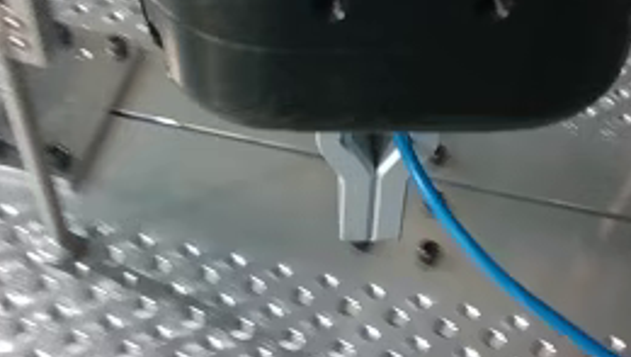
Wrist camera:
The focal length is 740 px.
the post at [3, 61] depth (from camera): 22.8 cm.
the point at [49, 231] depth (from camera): 29.4 cm.
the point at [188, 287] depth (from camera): 30.2 cm.
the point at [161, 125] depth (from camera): 35.9 cm.
